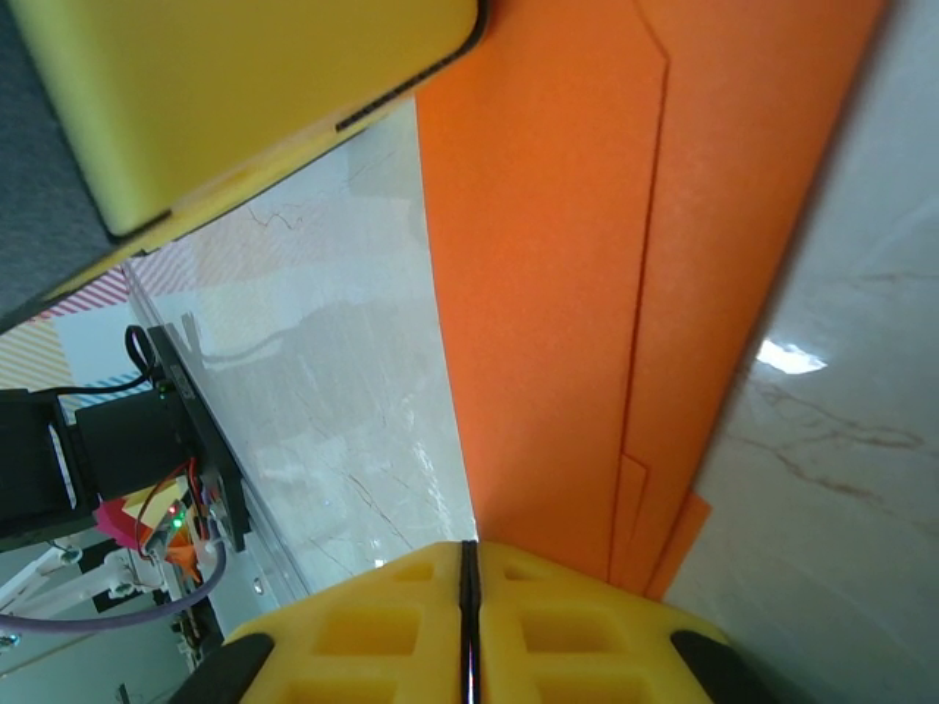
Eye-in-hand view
For the fingers to line up with the paper located at <587, 294>, the hand should shift 12 mm to the right.
